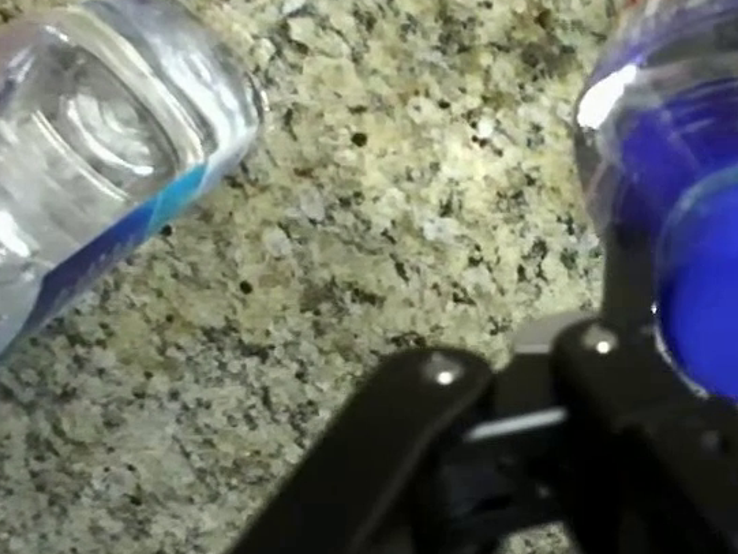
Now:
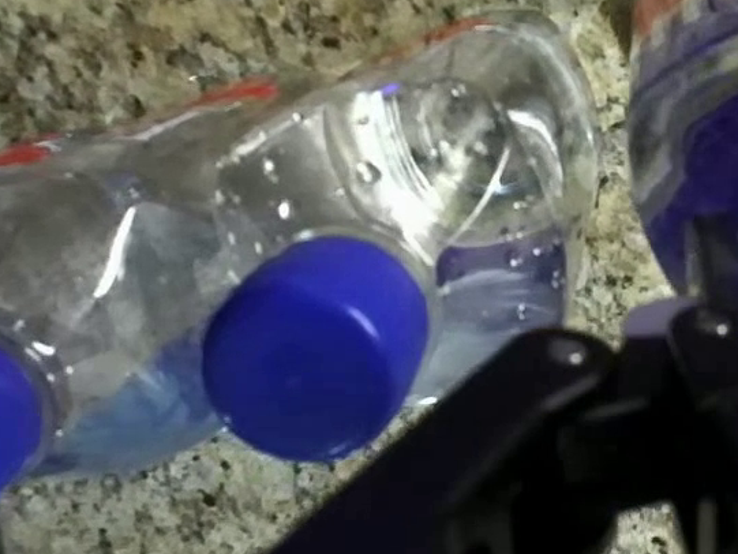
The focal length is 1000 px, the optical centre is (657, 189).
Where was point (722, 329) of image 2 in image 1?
on the gripper
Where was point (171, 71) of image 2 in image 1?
out of view
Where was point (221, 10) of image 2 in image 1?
out of view
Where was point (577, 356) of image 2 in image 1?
on the gripper
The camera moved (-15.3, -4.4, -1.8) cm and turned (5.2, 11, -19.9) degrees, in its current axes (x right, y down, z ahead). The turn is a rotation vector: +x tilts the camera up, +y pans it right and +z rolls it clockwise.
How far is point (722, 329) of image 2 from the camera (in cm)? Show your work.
Match in image 1: it moves with the camera, so can't triangulate
Estimated depth ≈ 12.7 cm
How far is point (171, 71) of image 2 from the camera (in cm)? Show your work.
Match in image 1: out of view, so can't triangulate
Estimated depth ≈ 31.4 cm
